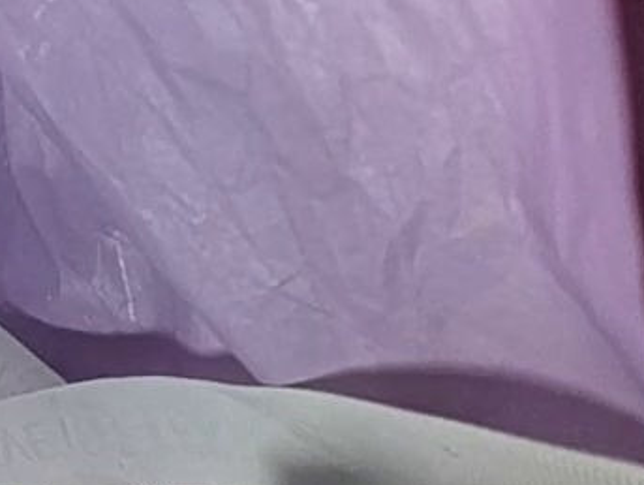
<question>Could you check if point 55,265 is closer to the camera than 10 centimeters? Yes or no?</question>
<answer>no</answer>
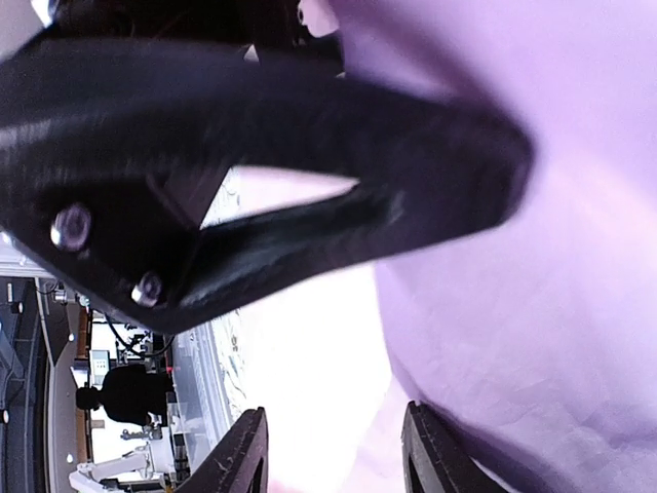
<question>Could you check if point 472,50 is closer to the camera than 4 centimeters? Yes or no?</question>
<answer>no</answer>
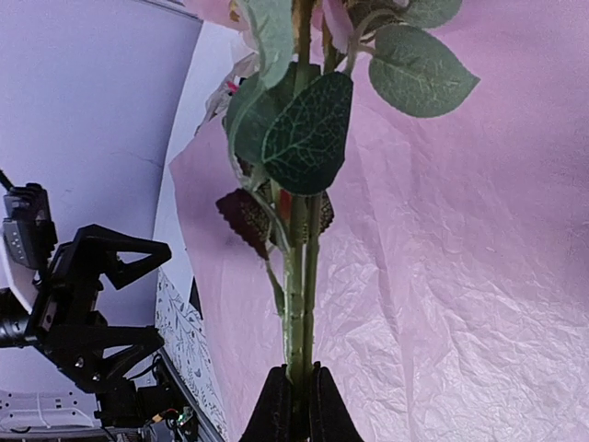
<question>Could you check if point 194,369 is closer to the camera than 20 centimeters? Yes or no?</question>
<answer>no</answer>
